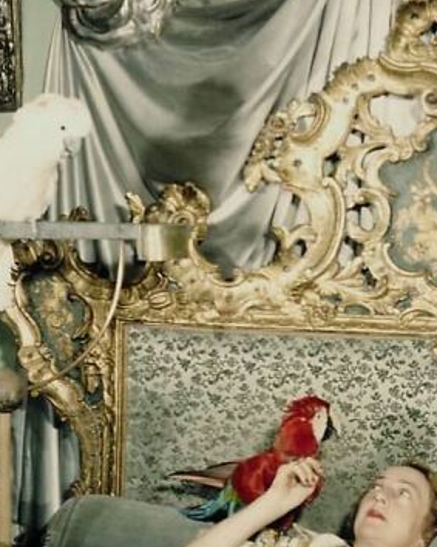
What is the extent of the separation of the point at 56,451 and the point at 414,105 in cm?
126

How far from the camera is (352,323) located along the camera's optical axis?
10.5 ft

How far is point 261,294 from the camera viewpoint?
10.7ft

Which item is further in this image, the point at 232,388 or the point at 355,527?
the point at 232,388

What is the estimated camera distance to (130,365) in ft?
10.8

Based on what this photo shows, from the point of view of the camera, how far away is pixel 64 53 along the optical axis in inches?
135

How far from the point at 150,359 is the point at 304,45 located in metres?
0.85

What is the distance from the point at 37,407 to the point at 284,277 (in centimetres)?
73

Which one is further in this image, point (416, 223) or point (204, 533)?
point (416, 223)

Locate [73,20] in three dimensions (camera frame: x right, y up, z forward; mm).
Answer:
(-361, 626, 3399)

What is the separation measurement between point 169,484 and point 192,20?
113 centimetres

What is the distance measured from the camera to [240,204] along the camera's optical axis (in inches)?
130

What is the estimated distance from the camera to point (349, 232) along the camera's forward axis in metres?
3.22

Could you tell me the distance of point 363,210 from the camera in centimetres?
328

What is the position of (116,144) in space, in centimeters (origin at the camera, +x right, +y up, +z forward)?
(-25, 32, 335)

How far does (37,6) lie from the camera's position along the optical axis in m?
3.54

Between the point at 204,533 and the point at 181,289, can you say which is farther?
the point at 181,289

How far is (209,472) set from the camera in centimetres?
307

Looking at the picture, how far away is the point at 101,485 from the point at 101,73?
40.5 inches

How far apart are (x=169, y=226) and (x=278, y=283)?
51 centimetres

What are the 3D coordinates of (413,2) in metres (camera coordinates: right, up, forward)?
(0.46, 0.63, 3.18)
